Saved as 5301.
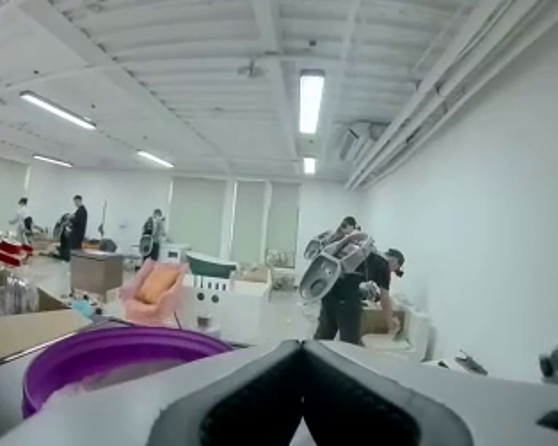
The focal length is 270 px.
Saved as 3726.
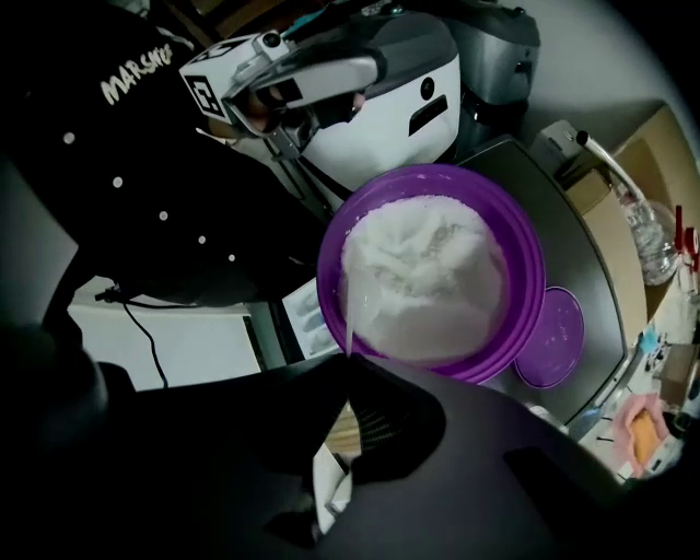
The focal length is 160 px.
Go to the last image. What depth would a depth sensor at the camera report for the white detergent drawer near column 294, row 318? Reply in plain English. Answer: The camera is 0.39 m from the white detergent drawer near column 294, row 318.
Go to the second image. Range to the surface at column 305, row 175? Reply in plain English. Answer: Close to 0.55 m.
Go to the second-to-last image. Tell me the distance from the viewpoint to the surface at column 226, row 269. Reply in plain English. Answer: 5.17 m or so.
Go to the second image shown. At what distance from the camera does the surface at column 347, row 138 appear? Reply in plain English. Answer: 0.30 m or so.
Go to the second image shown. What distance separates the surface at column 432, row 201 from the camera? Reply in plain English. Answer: It's roughly 0.14 m from the lens.
